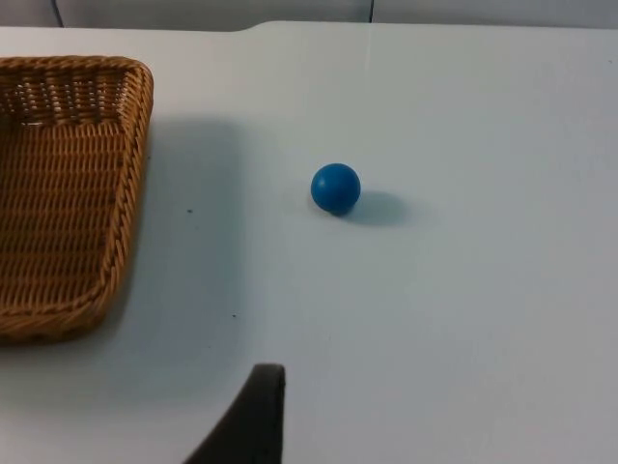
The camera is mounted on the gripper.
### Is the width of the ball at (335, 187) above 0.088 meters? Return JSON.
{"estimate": false}

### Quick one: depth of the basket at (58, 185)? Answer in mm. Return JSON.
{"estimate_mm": 534}

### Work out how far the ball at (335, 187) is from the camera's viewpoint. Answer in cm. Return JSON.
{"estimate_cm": 50.0}

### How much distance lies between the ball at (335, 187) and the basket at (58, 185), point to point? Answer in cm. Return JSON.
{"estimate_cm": 25.0}

